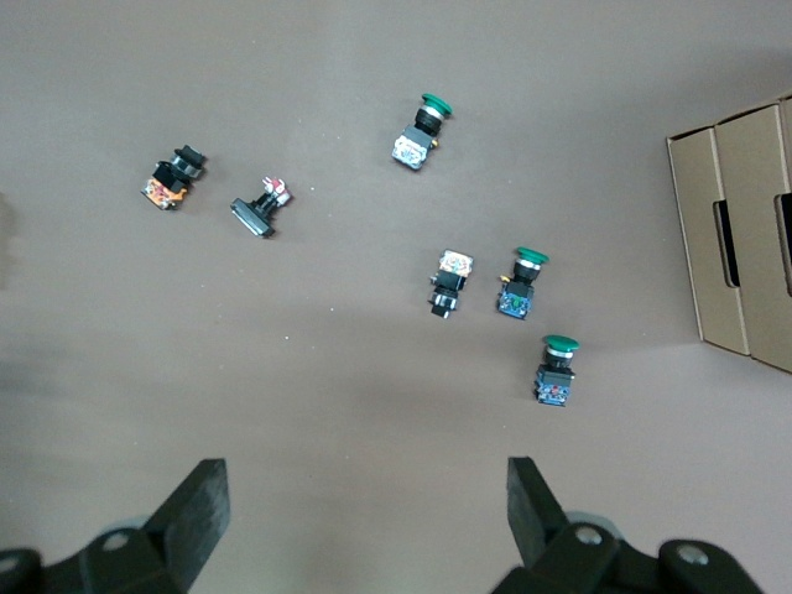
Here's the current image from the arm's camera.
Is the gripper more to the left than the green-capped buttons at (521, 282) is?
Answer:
Yep.
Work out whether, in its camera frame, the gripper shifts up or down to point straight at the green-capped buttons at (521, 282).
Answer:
Up.
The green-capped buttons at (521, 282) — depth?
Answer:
21.9 in.
